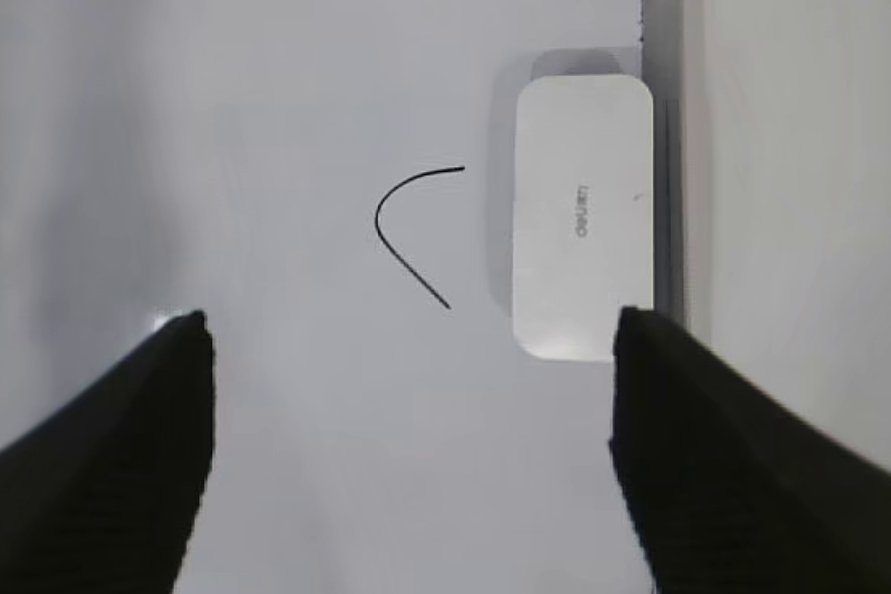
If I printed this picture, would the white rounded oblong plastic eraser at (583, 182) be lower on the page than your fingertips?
no
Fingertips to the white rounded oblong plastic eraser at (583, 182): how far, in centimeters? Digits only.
24.9
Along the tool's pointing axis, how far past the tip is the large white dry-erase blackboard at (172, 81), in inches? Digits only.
13.4
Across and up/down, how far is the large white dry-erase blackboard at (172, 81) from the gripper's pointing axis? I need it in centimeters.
12.8 to the left; 5.2 down
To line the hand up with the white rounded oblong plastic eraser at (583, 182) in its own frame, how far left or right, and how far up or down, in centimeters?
8.2 to the right; 6.8 down
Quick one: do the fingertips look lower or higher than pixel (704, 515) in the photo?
higher
